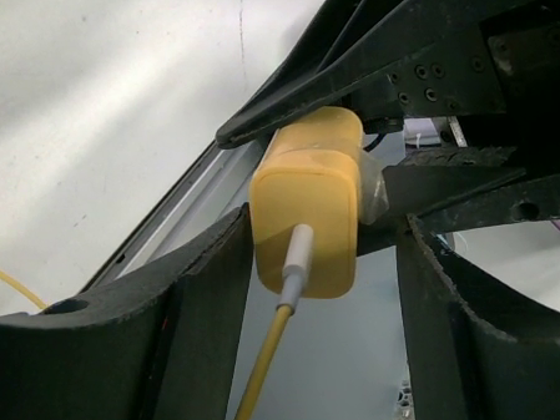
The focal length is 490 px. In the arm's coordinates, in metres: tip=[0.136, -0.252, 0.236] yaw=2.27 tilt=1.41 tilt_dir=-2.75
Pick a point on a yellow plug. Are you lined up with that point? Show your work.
Yellow plug: pixel (306, 181)
Going straight down, the gripper lands at: (325, 220)
Offset right in the image ≈ -0.027 m
Offset up in the image ≈ 0.003 m
Image right, in the arm's axes = (cos(yaw), sin(yaw)) = (cos(2.27), sin(2.27)) = (-0.644, 0.765)
Image up, in the arm's axes = (-sin(yaw), cos(yaw)) = (-0.765, -0.644)
Move = offset right × image right + offset up × image up = -0.027 × (-0.644, 0.765) + 0.003 × (-0.765, -0.644) = (0.015, -0.023) m
Goal = tip + move = (0.136, -0.252) + (0.015, -0.023) = (0.151, -0.275) m
Length of the move = √(0.015² + (-0.023)²) = 0.027 m
Lined up (within 0.02 m)? 0.027 ≥ 0.02, so no
